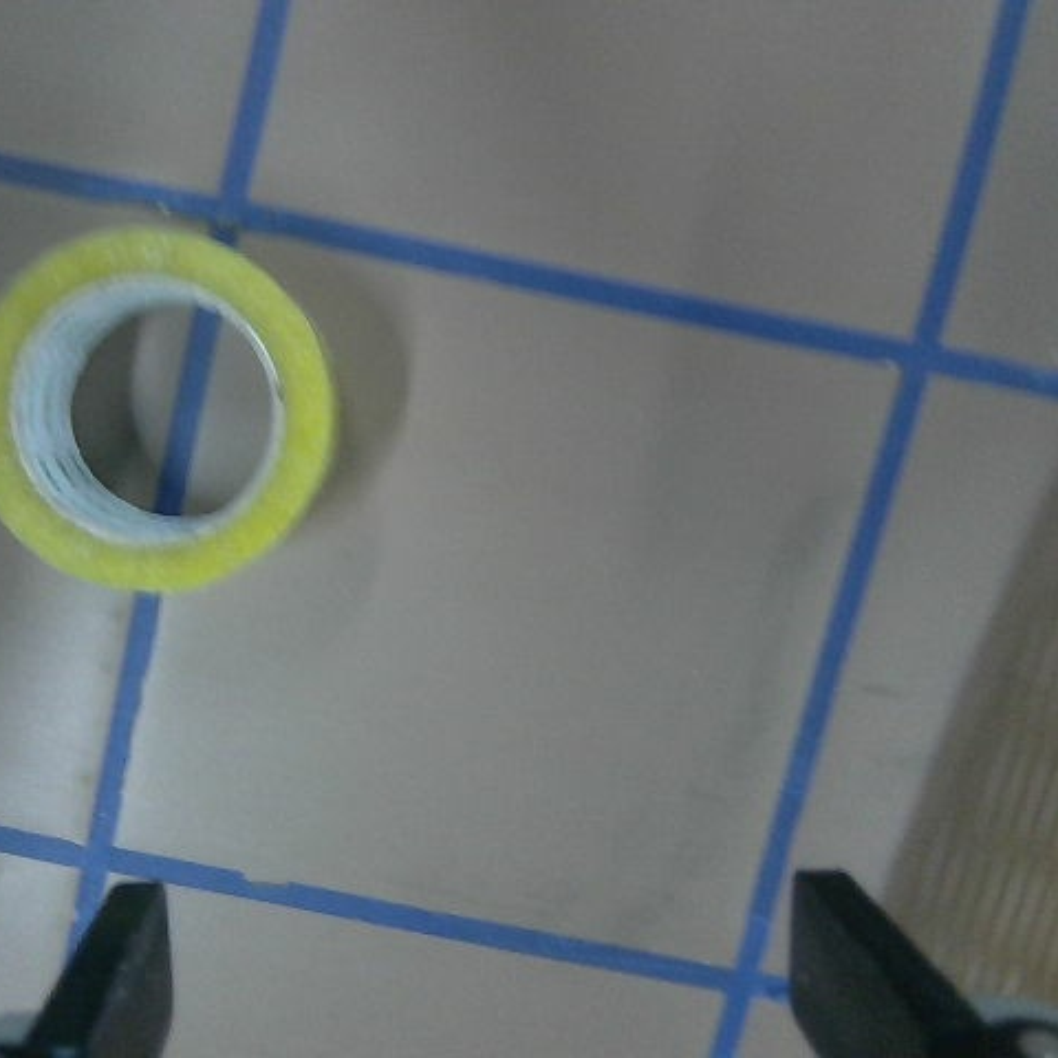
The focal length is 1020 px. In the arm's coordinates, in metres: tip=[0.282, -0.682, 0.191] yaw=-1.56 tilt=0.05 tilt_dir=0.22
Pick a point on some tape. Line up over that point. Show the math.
Tape: at (91, 285)
Going straight down, the gripper lands at: (442, 664)
Error right in the picture ~ -0.103 m
Error up in the picture ~ 0.125 m
Picture right, in the arm's axes = (cos(yaw), sin(yaw)) = (cos(-1.56), sin(-1.56)) = (0.011, -1.000)
Picture up, in the arm's axes = (-sin(yaw), cos(yaw)) = (1.000, 0.011)
Move = error right * picture right + error up * picture up = -0.103 * (0.011, -1.000) + 0.125 * (1.000, 0.011) = (0.124, 0.104) m
Goal = tip + move = (0.282, -0.682) + (0.124, 0.104) = (0.406, -0.578) m
Length of the move = sqrt(0.124**2 + 0.104**2) = 0.162 m
Lined up before moving (within 0.02 m)? 0.162 >= 0.02, so no
